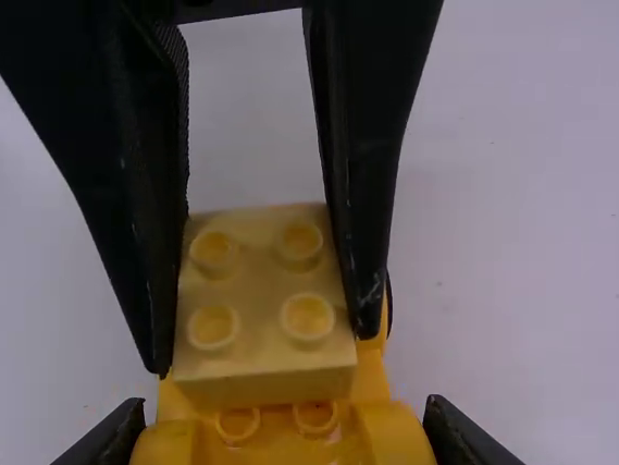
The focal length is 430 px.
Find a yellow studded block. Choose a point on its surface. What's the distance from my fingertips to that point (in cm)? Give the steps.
Where the fingertips would meet: at (289, 423), depth ~ 9.5 cm
Yellow studded block: at (264, 334), depth ~ 7.8 cm
Forward = object depth - fingertip depth = 7.8 - 9.5 = -1.7 cm
Right of the fingertips ~ -0.5 cm
Down from the fingertips ~ -2.2 cm
Distance = sqrt(forward**2 + right**2 + down**2) = sqrt((-1.7)**2 + (-0.5)**2 + (-2.2)**2) = 2.8 cm
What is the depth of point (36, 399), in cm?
11.4
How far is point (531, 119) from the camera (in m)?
0.181
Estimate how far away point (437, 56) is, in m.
0.211
